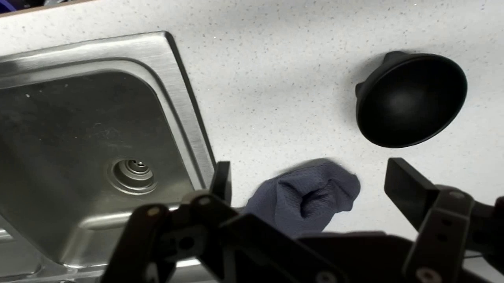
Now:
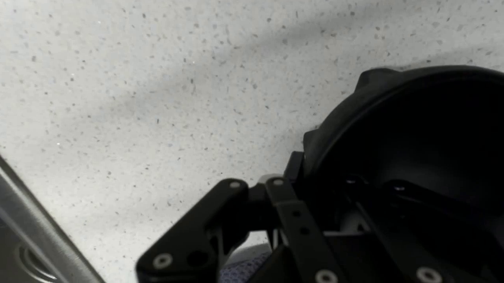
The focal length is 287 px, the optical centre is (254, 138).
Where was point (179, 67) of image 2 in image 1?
[315, 58]
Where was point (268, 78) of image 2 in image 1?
[357, 68]
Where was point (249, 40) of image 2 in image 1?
[354, 49]
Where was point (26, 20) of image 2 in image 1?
[247, 25]
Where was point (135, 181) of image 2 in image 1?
[266, 115]
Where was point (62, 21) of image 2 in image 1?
[265, 28]
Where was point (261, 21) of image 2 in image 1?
[363, 41]
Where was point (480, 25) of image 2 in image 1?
[459, 55]
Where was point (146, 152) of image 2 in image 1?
[279, 100]
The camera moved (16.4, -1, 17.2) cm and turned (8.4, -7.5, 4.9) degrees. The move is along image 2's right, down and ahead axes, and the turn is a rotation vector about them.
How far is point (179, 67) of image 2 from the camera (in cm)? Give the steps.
Same point in image 1: (315, 58)
Lens distortion: small
Corrected for the turn = (315, 58) rotated by (-8.4, 7.5, -4.9) degrees = (348, 93)
Parallax in x = 348 - 179 = 169 px
Pixels from centre = 348 - 254 = 94 px
Depth = (focal length * move right - pixels from centre * move ahead) / parallax = (287 * 16.4 - 94 * 17.2) / 169 = (4706.8 - 1616.8) / 169 = 3090 / 169 = 18.3 cm
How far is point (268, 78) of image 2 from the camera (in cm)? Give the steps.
Same point in image 1: (357, 68)
Lens distortion: small
Corrected for the turn = (357, 68) rotated by (-8.4, 7.5, -4.9) degrees = (393, 98)
Parallax in x = 393 - 268 = 125 px
Pixels from centre = 393 - 254 = 139 px
Depth = (focal length * move right - pixels from centre * move ahead) / parallax = (287 * 16.4 - 139 * 17.2) / 125 = (4706.8 - 2390.8) / 125 = 2316 / 125 = 18.5 cm
